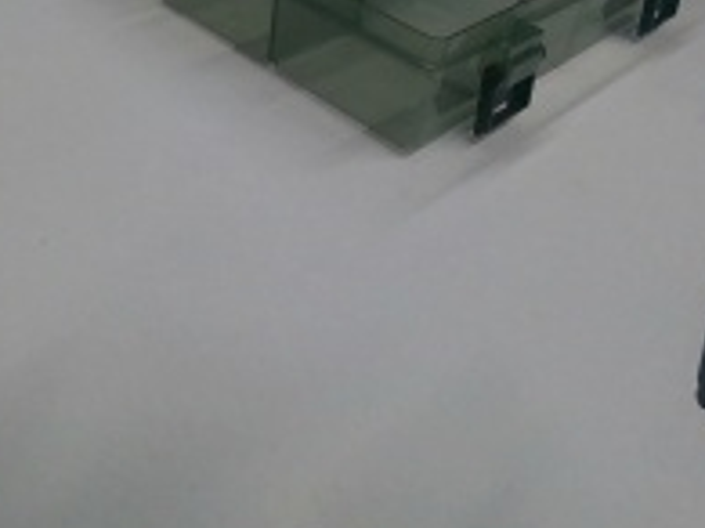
Query: Is the spot at pixel (450, 247) farther from the camera than the spot at pixel (482, 153)?
Result: no
Query: Given the spot at pixel (287, 508) and the spot at pixel (377, 175), return the one closer to the camera. Use a full sentence.
Result: In the comparison between the spot at pixel (287, 508) and the spot at pixel (377, 175), the closer to the camera is the spot at pixel (287, 508).
Query: 30 cm — is the spot at pixel (670, 490) closer than that to the camera?
Result: yes
Query: Find the depth of the spot at pixel (319, 189). Give it in centimetres. Use a full sentence.
Result: The camera is separated from the spot at pixel (319, 189) by 23.5 cm.
Query: Need depth of the spot at pixel (146, 63) from the camera. Give it in centimetres. Use a full sentence.
Result: Judging by eye, the spot at pixel (146, 63) is 26.7 cm from the camera.
Query: What distance is there between the spot at pixel (670, 490) and the spot at pixel (450, 247)? Give it in centimetres. Use a full sentence.
Result: The spot at pixel (450, 247) lies at a distance from the spot at pixel (670, 490) of about 8.0 cm.
